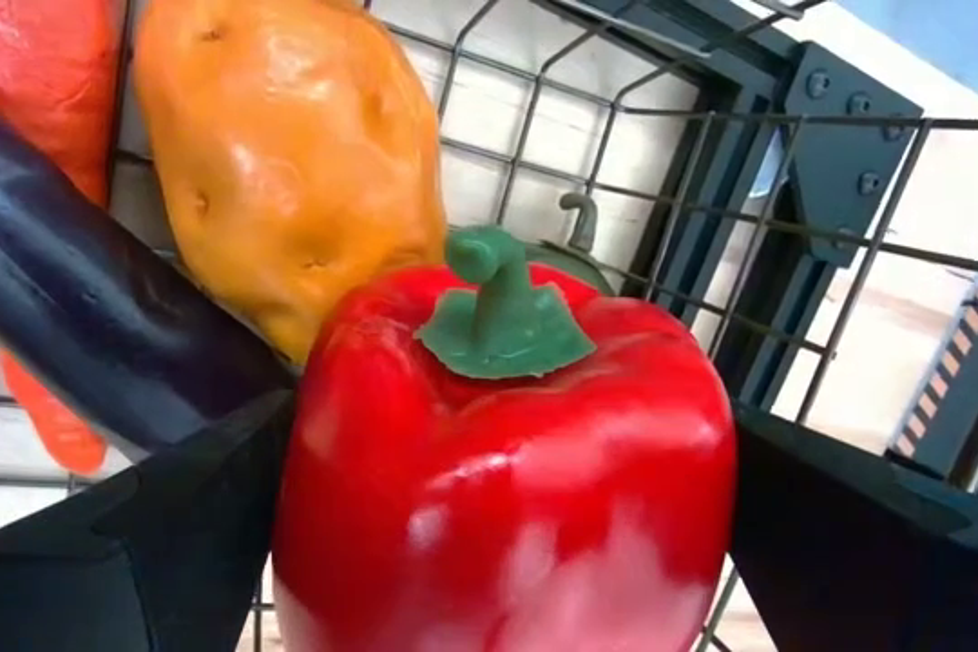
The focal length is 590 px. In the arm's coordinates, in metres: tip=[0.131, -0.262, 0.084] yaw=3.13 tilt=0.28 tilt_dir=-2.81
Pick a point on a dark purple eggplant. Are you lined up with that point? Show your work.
Dark purple eggplant: at (109, 325)
Spot straight below the gripper: (508, 424)
Error right in the image ≈ -0.074 m
Error up in the image ≈ 0.014 m
Image right, in the arm's axes = (cos(yaw), sin(yaw)) = (cos(3.13), sin(3.13)) = (-1.000, 0.012)
Image up, in the arm's axes = (-sin(yaw), cos(yaw)) = (-0.012, -1.000)
Move = error right · image right + error up · image up = -0.074 · (-1.000, 0.012) + 0.014 · (-0.012, -1.000) = (0.074, -0.015) m
Target = tip + move = (0.131, -0.262) + (0.074, -0.015) = (0.205, -0.277) m
Distance to move = √(0.074² + (-0.015)²) = 0.076 m
Lined up (within 0.02 m)? 0.076 ≥ 0.02, so no
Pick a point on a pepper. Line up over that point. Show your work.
Pepper: at (508, 497)
Spot straight below the gripper: (508, 424)
Error right in the image ≈ -0.013 m
Error up in the image ≈ 0.009 m (measured in the arm's xy plane; from this camera angle, the point appears below the landing spot)
Image right, in the arm's axes = (cos(yaw), sin(yaw)) = (cos(3.13), sin(3.13)) = (-1.000, 0.012)
Image up, in the arm's axes = (-sin(yaw), cos(yaw)) = (-0.012, -1.000)
Move = error right · image right + error up · image up = -0.013 · (-1.000, 0.012) + 0.009 · (-0.012, -1.000) = (0.013, -0.009) m
Target = tip + move = (0.131, -0.262) + (0.013, -0.009) = (0.144, -0.271) m
Distance to move = √(0.013² + (-0.009)²) = 0.016 m
Lined up before moving (within 0.02 m)? 0.016 < 0.02, so yes
